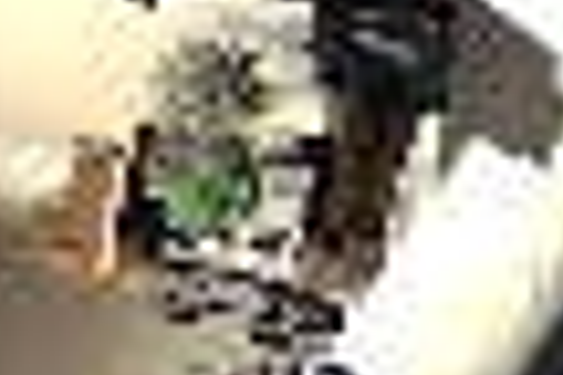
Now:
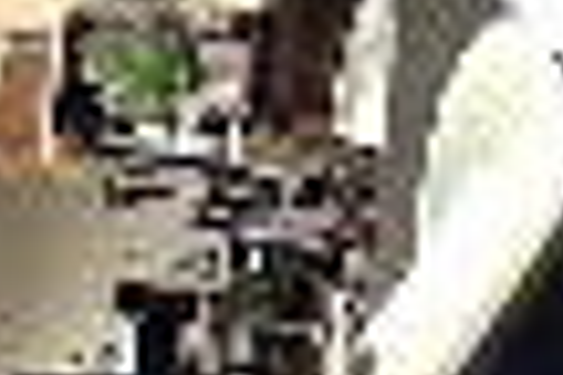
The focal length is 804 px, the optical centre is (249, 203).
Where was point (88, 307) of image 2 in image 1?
out of view
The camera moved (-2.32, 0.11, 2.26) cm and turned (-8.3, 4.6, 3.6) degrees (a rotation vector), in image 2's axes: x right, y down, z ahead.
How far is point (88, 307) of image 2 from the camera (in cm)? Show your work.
In image 1: out of view, so can't triangulate
Depth ≈ 601.0 cm
